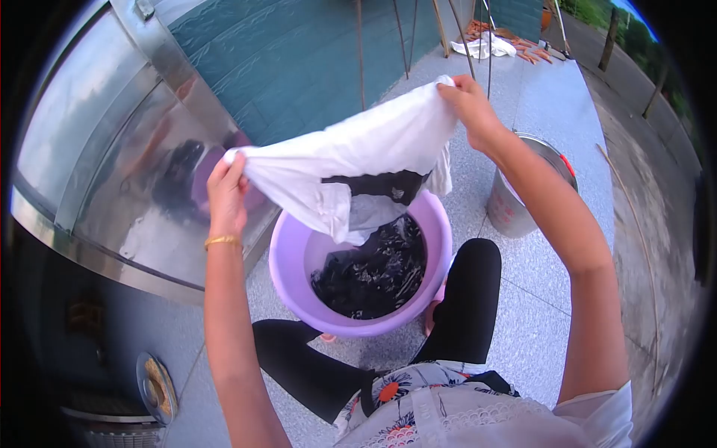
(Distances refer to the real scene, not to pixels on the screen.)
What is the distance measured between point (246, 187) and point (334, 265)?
0.528 metres

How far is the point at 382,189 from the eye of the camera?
1.480 feet

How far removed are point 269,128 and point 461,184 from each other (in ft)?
2.620

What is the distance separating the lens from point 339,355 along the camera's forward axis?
719mm

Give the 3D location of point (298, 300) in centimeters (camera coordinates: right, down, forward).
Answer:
(-19.1, 22.0, 65.8)

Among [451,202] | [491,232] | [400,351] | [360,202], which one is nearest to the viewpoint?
[360,202]

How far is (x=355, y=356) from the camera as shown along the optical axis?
0.711m

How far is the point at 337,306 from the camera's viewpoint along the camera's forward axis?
732 millimetres

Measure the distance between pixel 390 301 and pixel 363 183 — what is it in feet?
1.387

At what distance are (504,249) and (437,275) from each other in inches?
14.34

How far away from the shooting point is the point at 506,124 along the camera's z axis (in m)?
0.983

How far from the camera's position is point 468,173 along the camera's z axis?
91.0 cm

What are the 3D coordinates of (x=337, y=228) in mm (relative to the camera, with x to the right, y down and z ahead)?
(-46, 0, 457)

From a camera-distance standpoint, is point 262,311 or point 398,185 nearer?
point 398,185

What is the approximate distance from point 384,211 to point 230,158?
345 millimetres

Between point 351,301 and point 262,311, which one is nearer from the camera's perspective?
point 351,301

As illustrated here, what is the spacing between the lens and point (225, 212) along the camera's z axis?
268 millimetres

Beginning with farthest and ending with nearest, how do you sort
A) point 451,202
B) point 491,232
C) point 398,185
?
point 451,202 > point 491,232 > point 398,185

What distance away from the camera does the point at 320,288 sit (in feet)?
2.584

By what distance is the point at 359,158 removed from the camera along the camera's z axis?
1.097 feet

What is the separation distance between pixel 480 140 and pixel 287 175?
28.4 cm

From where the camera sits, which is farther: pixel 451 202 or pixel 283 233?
pixel 451 202

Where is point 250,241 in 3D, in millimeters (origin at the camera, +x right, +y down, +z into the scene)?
(-442, 54, 841)
